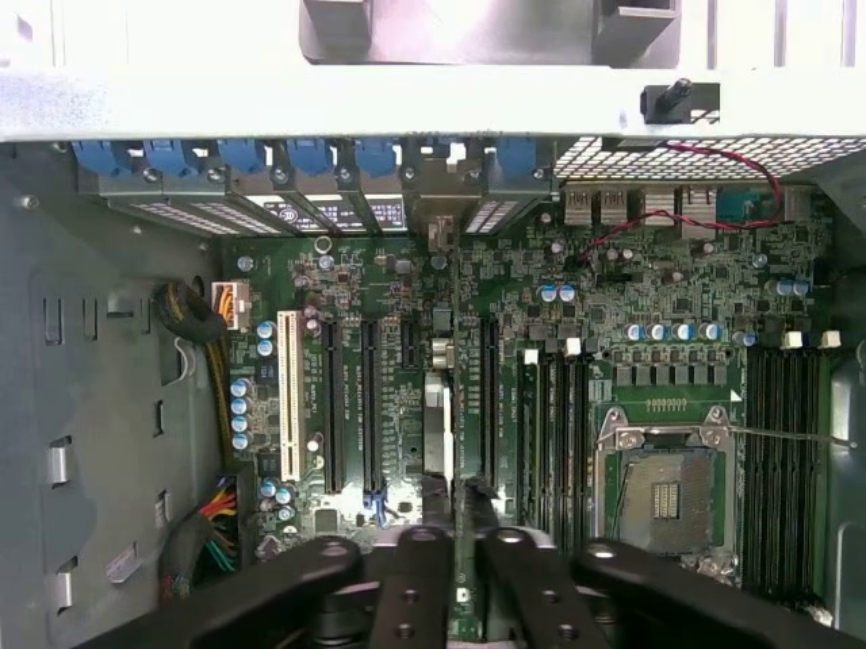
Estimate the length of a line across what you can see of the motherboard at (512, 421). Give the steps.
Physical size ≈ 31.5 cm
Edges: (235, 453), (824, 387)
Size in pixels = √((824 - 235)² + (453 - 387)²) = 593 px
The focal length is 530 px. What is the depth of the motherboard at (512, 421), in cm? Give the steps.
Depth = focal length × physical size / size in pixels = 530 × 31.5 / 593 = 28.2 cm
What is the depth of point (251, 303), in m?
0.28
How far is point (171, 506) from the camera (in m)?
0.23
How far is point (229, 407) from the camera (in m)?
0.28
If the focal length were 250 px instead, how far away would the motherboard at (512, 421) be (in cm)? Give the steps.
Depth = focal length × physical size / size in pixels = 250 × 31.5 / 593 = 13.3 cm
